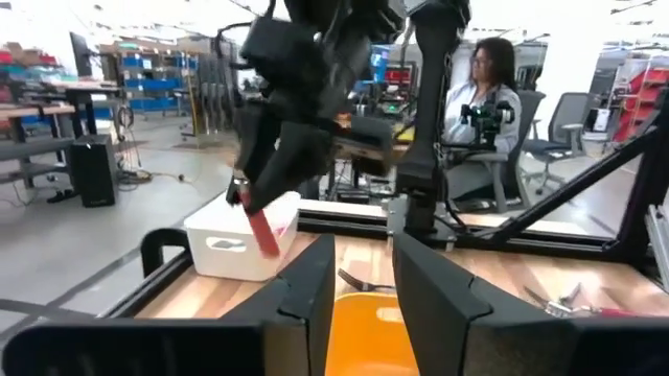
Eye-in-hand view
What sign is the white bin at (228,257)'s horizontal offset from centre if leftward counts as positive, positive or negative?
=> Positive
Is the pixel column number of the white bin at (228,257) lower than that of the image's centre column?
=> Yes
